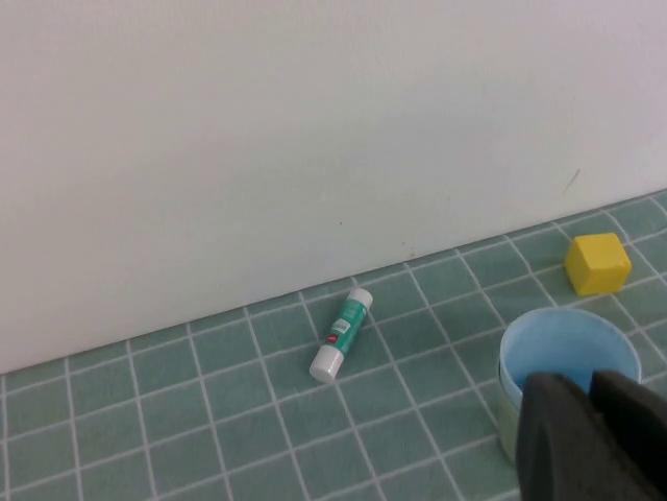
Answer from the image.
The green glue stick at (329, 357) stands 2 cm high.
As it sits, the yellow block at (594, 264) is 4 cm tall.
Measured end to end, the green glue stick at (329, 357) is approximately 9 cm.
